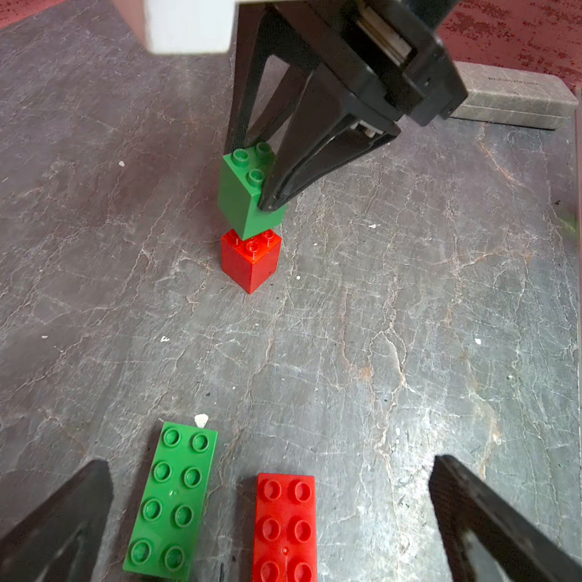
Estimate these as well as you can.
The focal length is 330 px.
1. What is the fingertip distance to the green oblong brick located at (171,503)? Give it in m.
Approximately 0.104 m.
